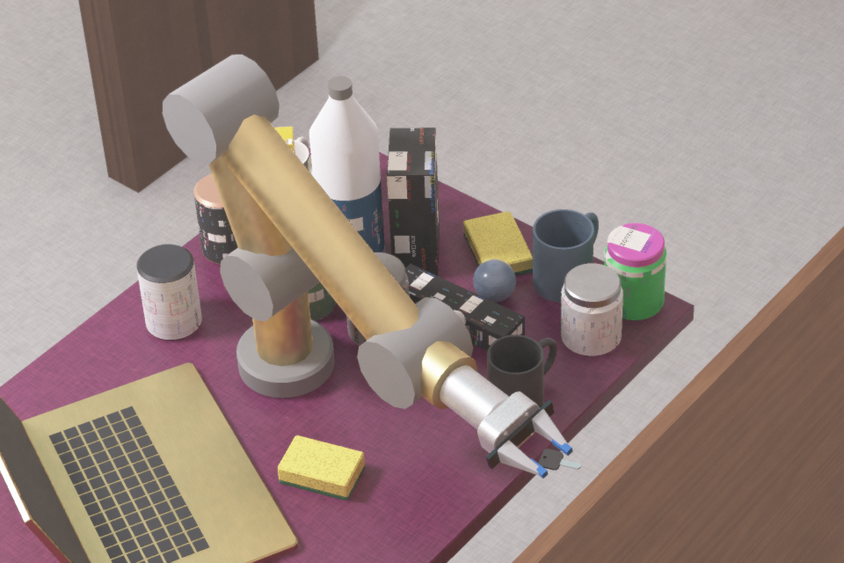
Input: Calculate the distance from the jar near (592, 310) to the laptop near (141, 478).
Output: 0.60 m
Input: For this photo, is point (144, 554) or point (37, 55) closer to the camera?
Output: point (144, 554)
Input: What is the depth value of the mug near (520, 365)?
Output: 2.76 m
